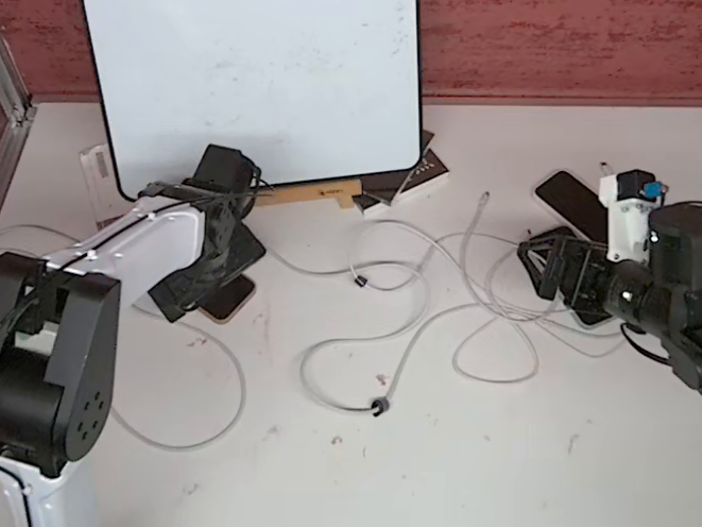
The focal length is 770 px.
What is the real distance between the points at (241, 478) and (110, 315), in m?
0.427
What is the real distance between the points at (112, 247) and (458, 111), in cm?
77.1
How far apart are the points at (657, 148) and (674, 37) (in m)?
0.170
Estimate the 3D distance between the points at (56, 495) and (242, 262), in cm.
38.7
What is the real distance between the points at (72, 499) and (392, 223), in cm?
58.6
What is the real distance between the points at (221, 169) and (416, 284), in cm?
33.7
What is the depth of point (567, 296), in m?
0.749
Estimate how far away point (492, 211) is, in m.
1.100
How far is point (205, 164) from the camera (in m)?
0.815
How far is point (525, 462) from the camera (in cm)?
88.2
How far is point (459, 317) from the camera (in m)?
0.999
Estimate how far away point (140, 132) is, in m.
1.003
